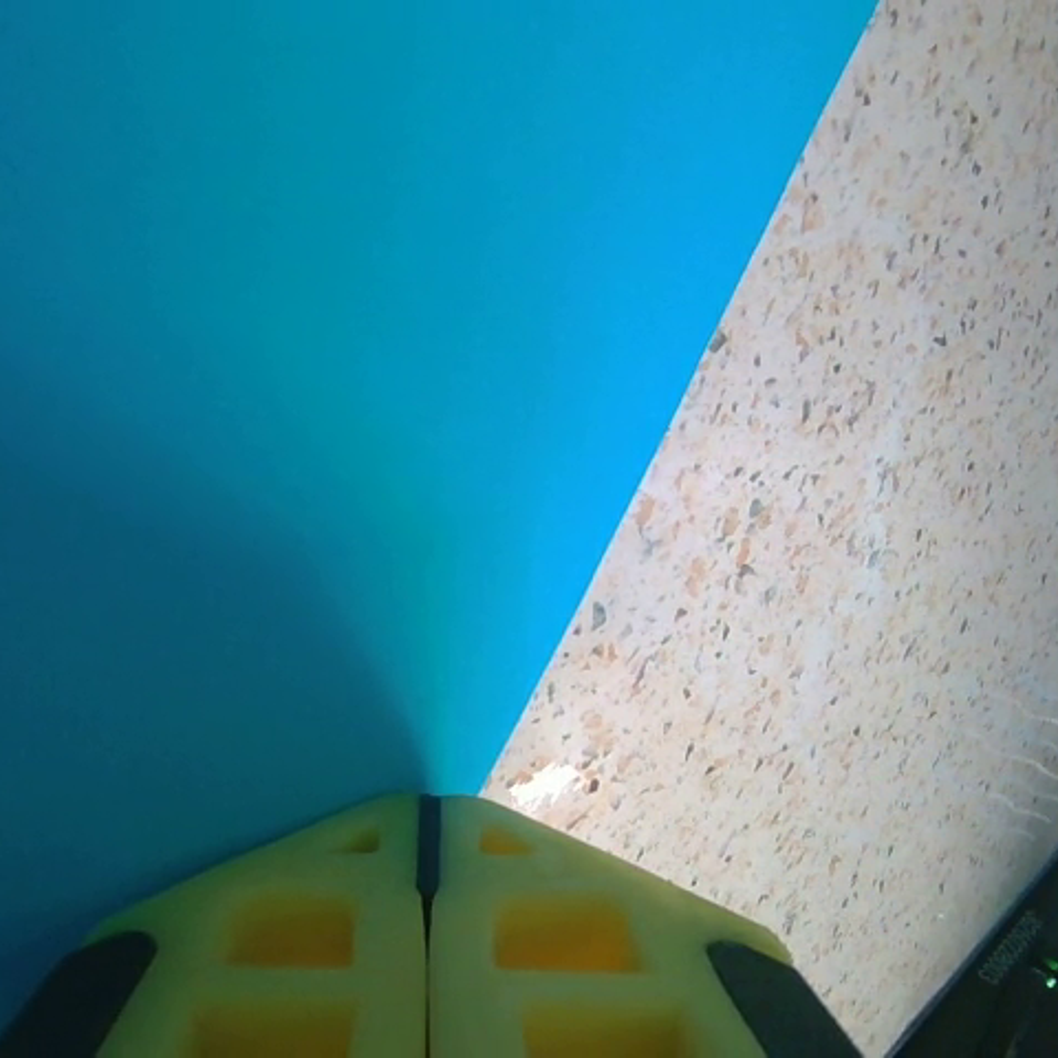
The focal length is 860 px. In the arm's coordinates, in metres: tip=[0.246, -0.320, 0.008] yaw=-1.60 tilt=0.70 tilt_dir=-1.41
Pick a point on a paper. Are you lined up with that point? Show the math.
Paper: at (153, 397)
Spot straight below the gripper: (415, 832)
Offset right in the image: about -0.024 m
Offset up in the image: about 0.051 m
Image right, in the arm's axes = (cos(yaw), sin(yaw)) = (cos(-1.60), sin(-1.60)) = (-0.029, -1.000)
Image up, in the arm's axes = (-sin(yaw), cos(yaw)) = (1.000, -0.029)
Move = offset right * image right + offset up * image up = -0.024 * (-0.029, -1.000) + 0.051 * (1.000, -0.029) = (0.052, 0.023) m
New position = tip + move = (0.246, -0.320) + (0.052, 0.023) = (0.298, -0.297) m
Length of the move = sqrt(0.052^2 + 0.023^2) = 0.057 m
Lined up (within 0.02 m)? 0.057 >= 0.02, so no
